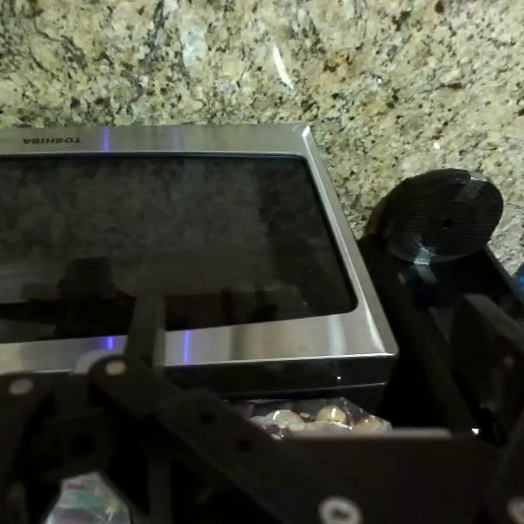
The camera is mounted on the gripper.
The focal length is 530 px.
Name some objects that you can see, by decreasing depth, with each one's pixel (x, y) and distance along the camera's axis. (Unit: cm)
black round disc: [442, 215]; 59.4 cm
clear plastic bag: [339, 415]; 32.8 cm

